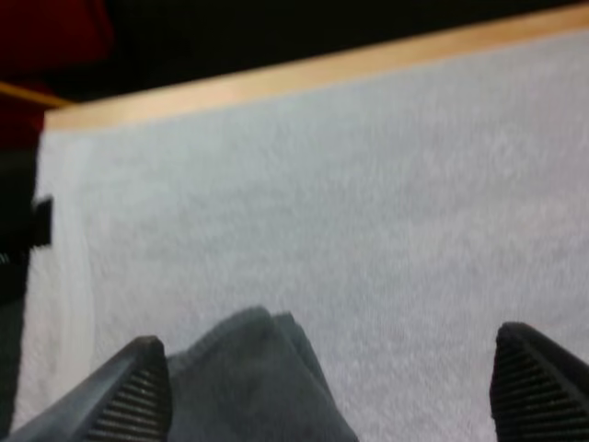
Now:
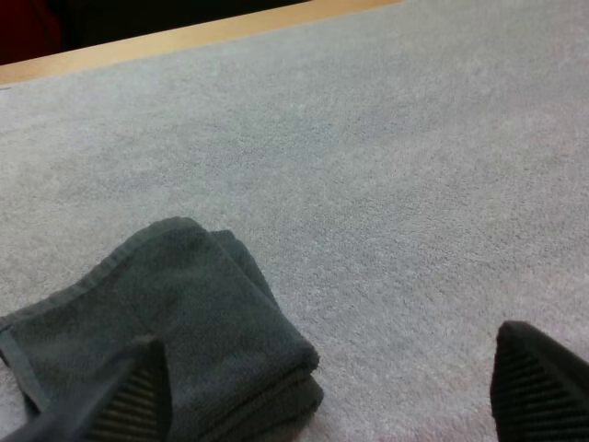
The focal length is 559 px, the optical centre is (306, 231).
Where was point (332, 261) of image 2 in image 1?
[369, 337]
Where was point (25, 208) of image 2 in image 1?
[119, 266]
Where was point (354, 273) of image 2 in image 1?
[387, 350]
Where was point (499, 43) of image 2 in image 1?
[525, 119]
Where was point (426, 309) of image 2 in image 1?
[442, 389]
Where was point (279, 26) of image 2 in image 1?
[328, 81]
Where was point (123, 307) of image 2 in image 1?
[214, 386]
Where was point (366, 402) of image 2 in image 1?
out of view
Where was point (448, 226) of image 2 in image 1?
[465, 311]
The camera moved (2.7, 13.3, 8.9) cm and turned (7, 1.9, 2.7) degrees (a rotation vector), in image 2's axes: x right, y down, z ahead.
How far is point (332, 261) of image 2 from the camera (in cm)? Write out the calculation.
Same point in image 1: (369, 337)
Lens distortion: small
With the camera's turn undone = (369, 337) rotated by (-7, -1.9, -2.7) degrees = (359, 407)
Parallax in y = 407 − 261 = 146 px
Pixels from centre = 407 − 231 = 176 px
Depth = (focal length × move down − pixels from centre × move ahead) / parallax = (559 × 13.3 − 176 × 8.9) / 146 = (7434.7 − 1566.4) / 146 = 5868.3 / 146 = 40.2 cm
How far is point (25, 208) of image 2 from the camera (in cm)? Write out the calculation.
Same point in image 1: (119, 266)
Lens distortion: small
With the camera's turn undone = (119, 266) rotated by (-7, -1.9, -2.7) degrees = (98, 346)
Parallax in y = 346 − 208 = 138 px
Pixels from centre = 346 − 231 = 115 px
Depth = (focal length × move down − pixels from centre × move ahead) / parallax = (559 × 13.3 − 115 × 8.9) / 138 = (7434.7 − 1023.5) / 138 = 6411.2 / 138 = 46.5 cm
